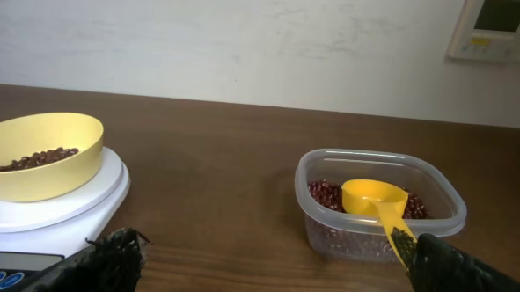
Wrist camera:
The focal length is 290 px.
- By how much should the gripper move forward to bring its tips level with the pale yellow bowl near (38, 133)? Round it.
- 23 cm along the approach axis.
- How far are the pincers' tips from the yellow scoop near (361, 199)? Round it.
- 19 cm from the fingertips.
- Is the pale yellow bowl near (38, 133) leftward or rightward of the gripper?
- Left, that's it.
- How far ahead, along the approach direction, is the white scale near (47, 226) from the gripper fingers? Round it.
- 14 cm along the approach axis.
- How far do the fingertips need to slide left or right to match up with the white scale near (47, 226)? Round it.
- About 22 cm left.
